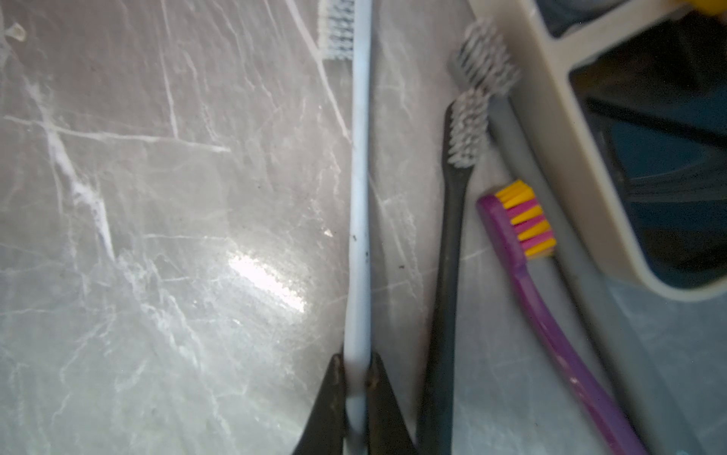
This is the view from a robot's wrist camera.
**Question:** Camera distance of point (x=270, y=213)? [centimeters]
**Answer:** around 9.5 cm

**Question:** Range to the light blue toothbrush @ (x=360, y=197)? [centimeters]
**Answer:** around 8.9 cm

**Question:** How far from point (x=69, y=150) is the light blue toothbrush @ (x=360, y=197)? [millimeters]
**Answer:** around 114 mm

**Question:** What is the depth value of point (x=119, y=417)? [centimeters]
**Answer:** around 10.8 cm

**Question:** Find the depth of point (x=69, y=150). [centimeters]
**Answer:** around 9.8 cm

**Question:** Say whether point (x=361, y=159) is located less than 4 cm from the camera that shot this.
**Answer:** no

